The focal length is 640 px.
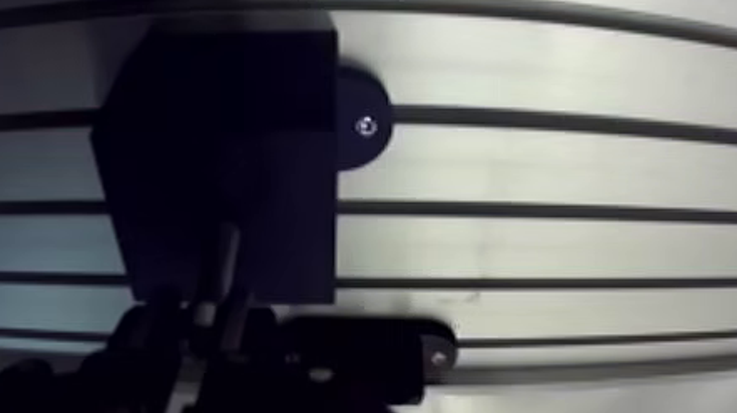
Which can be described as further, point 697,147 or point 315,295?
point 697,147

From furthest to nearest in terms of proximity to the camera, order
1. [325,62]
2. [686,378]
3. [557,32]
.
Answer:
[686,378] > [557,32] > [325,62]

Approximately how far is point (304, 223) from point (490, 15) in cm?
10.8

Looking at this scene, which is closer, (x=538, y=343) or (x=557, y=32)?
(x=557, y=32)

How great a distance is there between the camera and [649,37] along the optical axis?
0.239 metres

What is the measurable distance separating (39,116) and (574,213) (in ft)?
0.828

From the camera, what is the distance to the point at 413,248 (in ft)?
1.015

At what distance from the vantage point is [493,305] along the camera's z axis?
0.339 meters

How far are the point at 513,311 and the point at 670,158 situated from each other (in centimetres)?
12.2

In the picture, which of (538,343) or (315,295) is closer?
(315,295)

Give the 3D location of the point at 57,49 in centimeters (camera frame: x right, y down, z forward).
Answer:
(-12.3, -6.5, 22.9)

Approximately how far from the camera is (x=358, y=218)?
0.296 meters

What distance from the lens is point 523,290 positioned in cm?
33.3

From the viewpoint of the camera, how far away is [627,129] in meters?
0.272

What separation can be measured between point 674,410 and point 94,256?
39.2 centimetres

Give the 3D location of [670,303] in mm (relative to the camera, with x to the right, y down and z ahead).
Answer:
(181, 55, 348)

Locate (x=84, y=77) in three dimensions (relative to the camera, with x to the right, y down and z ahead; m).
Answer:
(-0.115, -0.054, 0.240)

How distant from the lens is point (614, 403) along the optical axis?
393mm

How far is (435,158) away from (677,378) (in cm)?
24.8

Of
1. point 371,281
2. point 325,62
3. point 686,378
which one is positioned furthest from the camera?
point 686,378

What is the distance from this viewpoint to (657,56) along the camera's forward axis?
0.244 m

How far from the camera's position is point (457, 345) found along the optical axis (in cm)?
36.3

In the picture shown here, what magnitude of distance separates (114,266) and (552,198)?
0.219 meters
